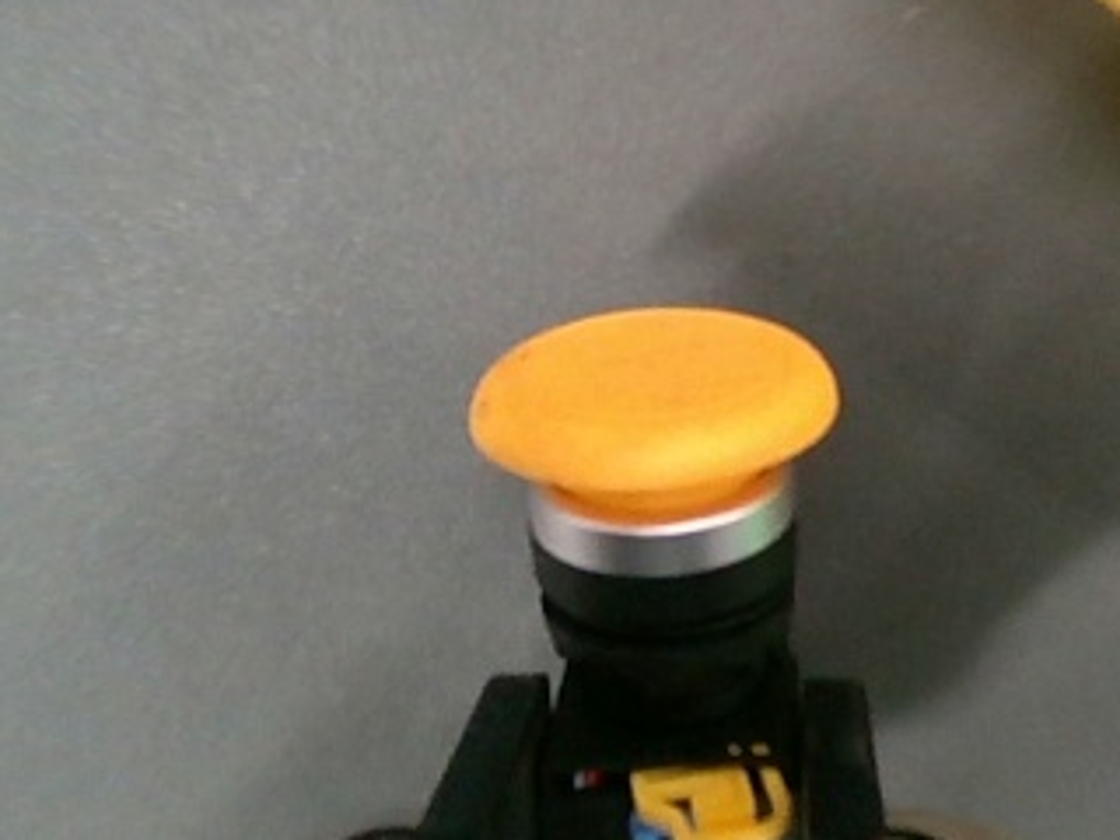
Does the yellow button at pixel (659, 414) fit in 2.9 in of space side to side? Yes
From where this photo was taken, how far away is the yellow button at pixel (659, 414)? 5.4 in
